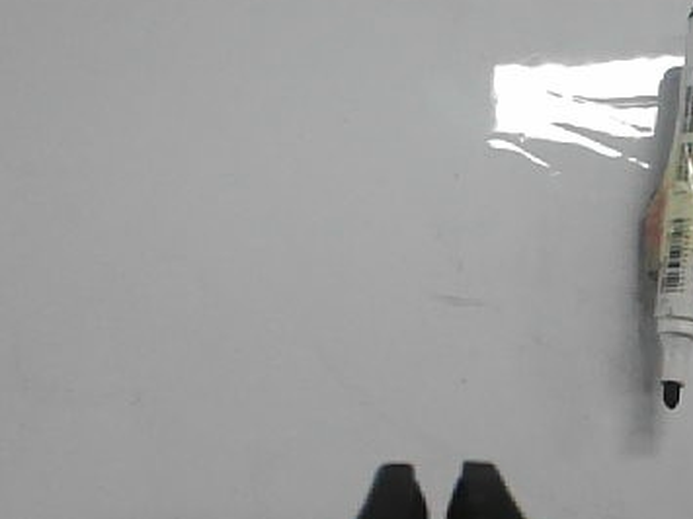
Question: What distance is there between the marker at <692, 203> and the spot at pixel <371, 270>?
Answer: ~10.3 centimeters.

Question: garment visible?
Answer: No.

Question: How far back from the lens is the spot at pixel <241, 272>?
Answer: ~31.8 centimeters.

